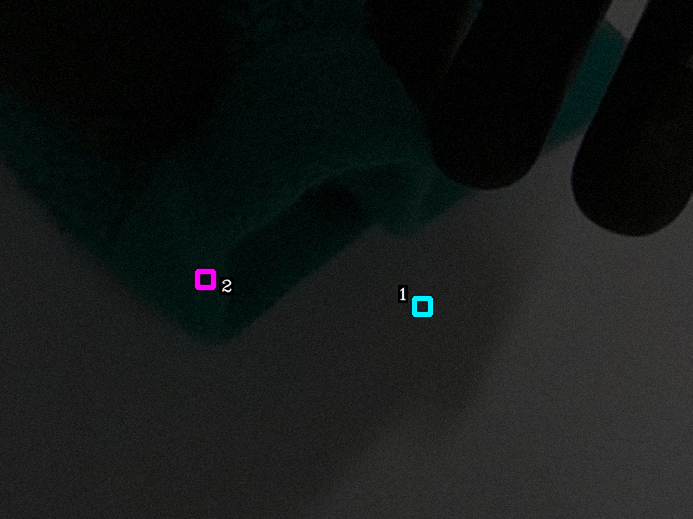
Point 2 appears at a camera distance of 0.12 metres.
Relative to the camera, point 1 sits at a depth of 0.16 metres.
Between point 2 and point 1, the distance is 0.05 metres.
